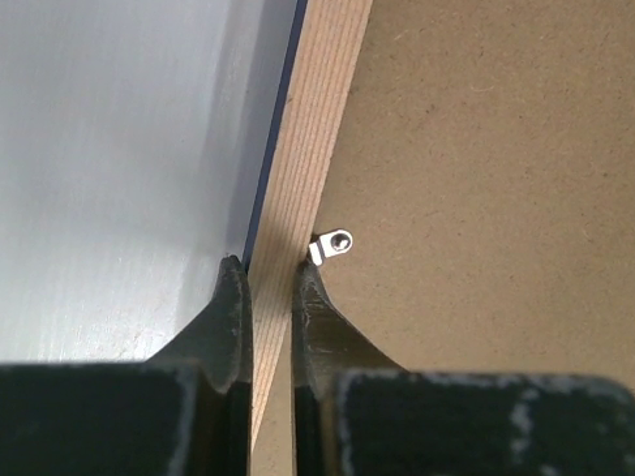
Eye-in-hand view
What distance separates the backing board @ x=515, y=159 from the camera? 147 mm
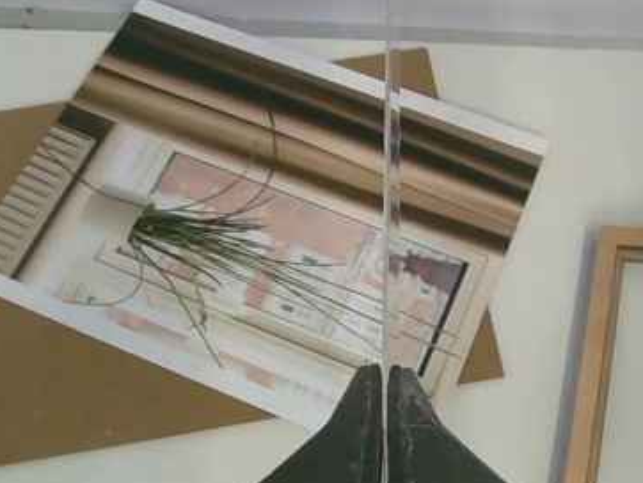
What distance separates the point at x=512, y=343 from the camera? 529 mm
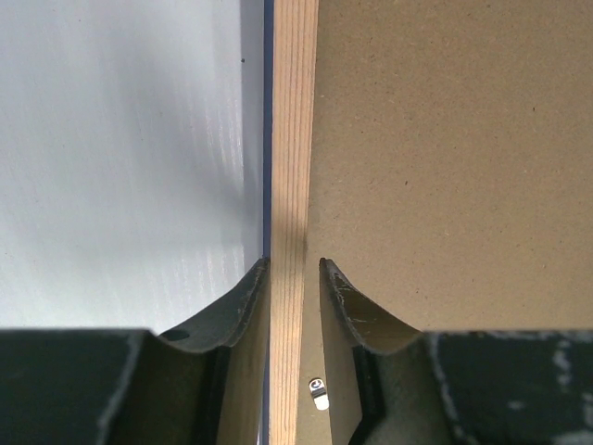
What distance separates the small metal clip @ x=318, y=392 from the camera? 179 mm
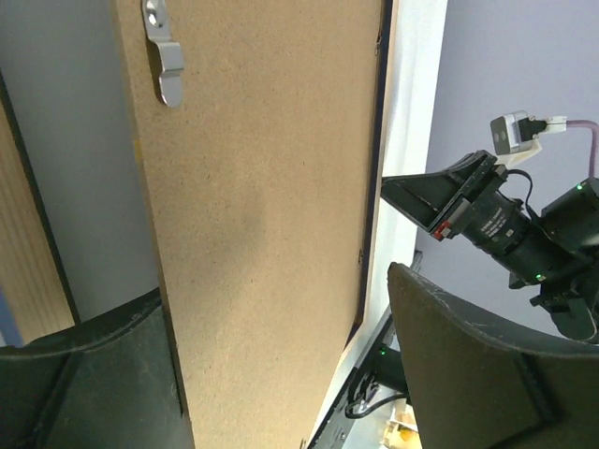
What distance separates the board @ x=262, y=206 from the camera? 149 mm
